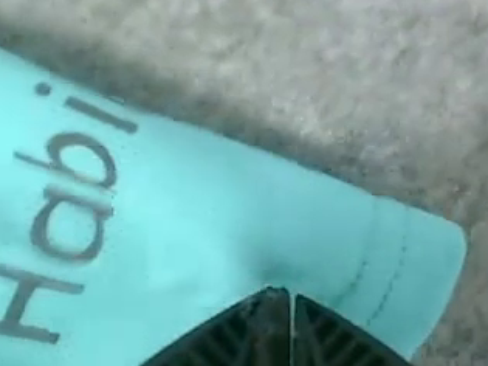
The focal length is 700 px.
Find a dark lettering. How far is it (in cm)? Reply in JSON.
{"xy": [99, 211], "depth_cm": 12.7}
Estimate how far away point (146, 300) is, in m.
0.131
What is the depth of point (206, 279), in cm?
13.1
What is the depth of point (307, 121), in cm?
14.2
